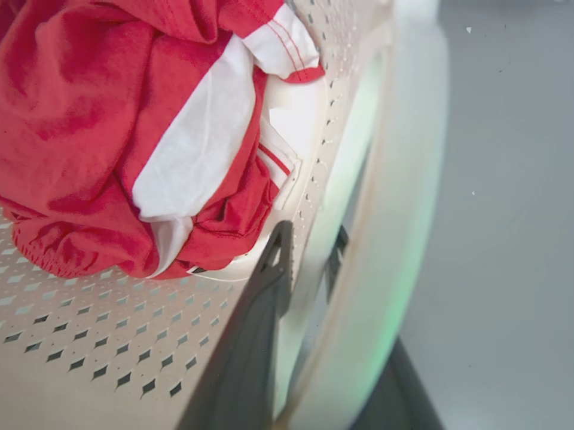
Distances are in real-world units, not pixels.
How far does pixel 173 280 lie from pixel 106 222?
60mm

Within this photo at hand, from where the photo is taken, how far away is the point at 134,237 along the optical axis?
19.1cm

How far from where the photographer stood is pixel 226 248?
20.6 cm

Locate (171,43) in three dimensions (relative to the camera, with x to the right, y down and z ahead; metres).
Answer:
(-0.072, -0.107, 0.184)

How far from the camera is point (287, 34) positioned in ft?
0.593

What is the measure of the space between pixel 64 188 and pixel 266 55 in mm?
148

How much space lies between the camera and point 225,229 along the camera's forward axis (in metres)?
0.208

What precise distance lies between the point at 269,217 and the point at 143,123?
10.1cm

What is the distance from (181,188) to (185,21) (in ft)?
0.329

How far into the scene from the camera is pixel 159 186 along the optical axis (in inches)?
7.58

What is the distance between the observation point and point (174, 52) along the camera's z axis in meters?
0.184

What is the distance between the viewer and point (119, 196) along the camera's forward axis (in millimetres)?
193

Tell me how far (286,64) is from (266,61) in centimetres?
1.3

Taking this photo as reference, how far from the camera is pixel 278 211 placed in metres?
0.217

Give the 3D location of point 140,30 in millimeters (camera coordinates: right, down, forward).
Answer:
(-90, -113, 180)

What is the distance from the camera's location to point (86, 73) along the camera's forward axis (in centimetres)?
17.1

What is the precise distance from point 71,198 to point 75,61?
79mm

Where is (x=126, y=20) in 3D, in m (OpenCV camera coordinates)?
(-0.099, -0.120, 0.181)
